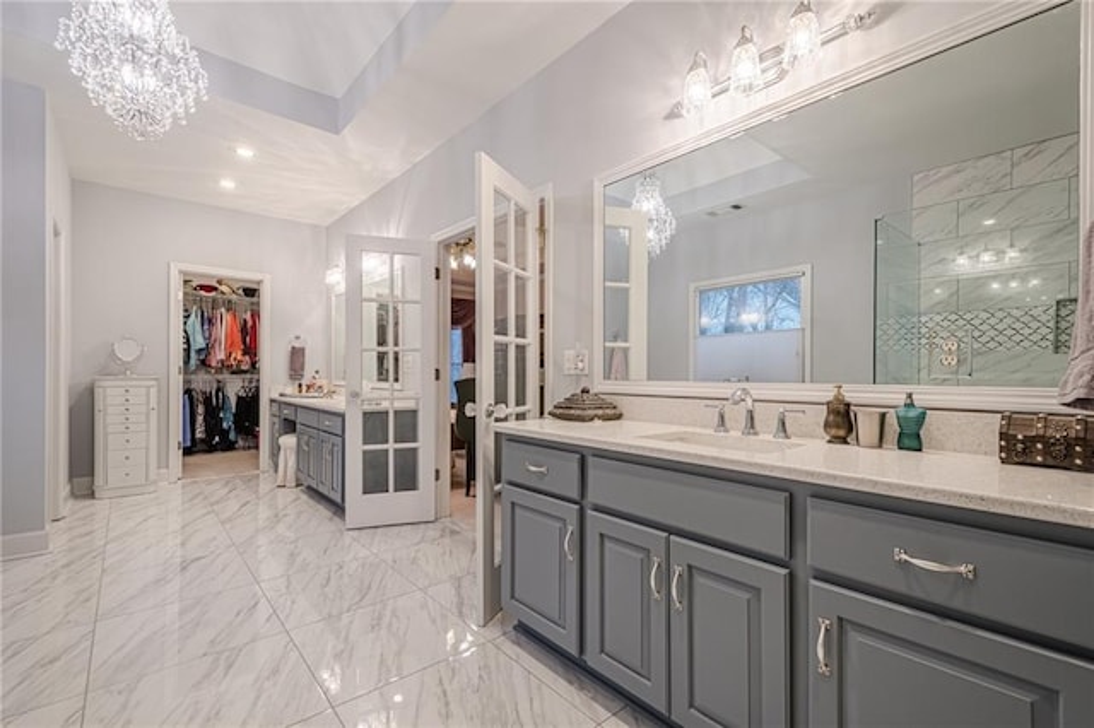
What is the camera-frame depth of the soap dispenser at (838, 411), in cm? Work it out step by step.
Edges: (841, 385), (834, 443)
Physical size across the line of sight: about 18.7 cm
Apparent size = sqrt((841 - 834)^2 + (443 - 385)^2) = 58 px
Focal length: about 480 px
Depth = focal length * physical size / apparent size = 480 * 18.7 / 58 = 154.8 cm
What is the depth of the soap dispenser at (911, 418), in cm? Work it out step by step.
Edges: (912, 393), (905, 450)
Physical size across the line of sight: about 16.7 cm
Apparent size = sqrt((912 - 905)^2 + (450 - 393)^2) = 57 px
Depth = focal length * physical size / apparent size = 480 * 16.7 / 57 = 140.6 cm
